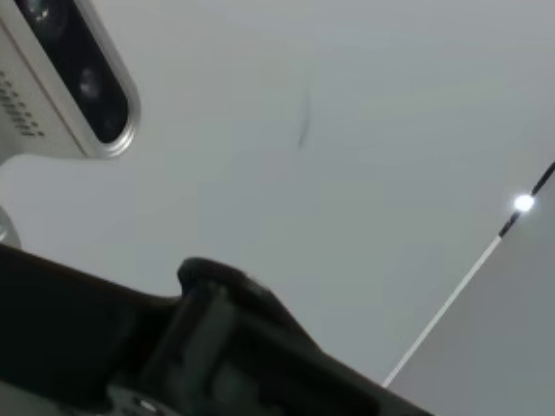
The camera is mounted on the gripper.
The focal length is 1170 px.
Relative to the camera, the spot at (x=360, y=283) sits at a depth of 77 cm.
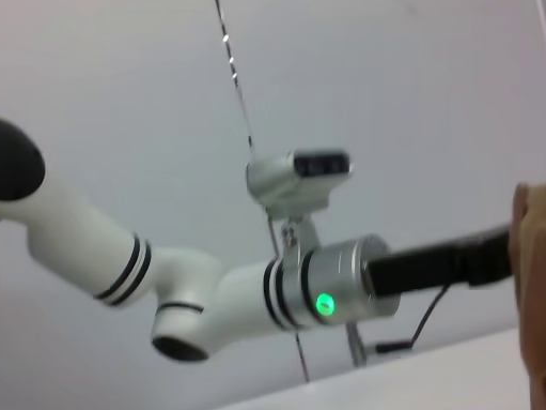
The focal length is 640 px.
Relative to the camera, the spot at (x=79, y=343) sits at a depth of 83 cm.
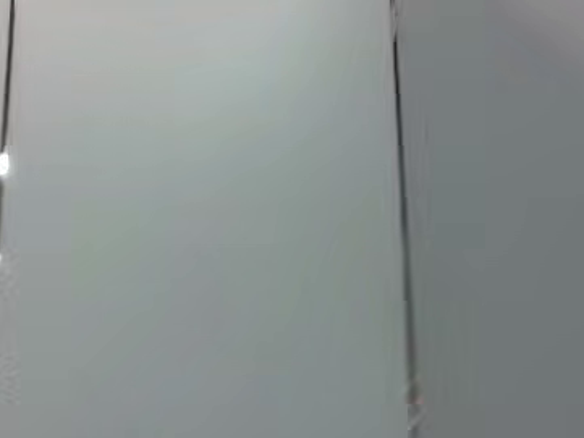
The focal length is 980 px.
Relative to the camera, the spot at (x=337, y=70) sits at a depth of 81 cm.
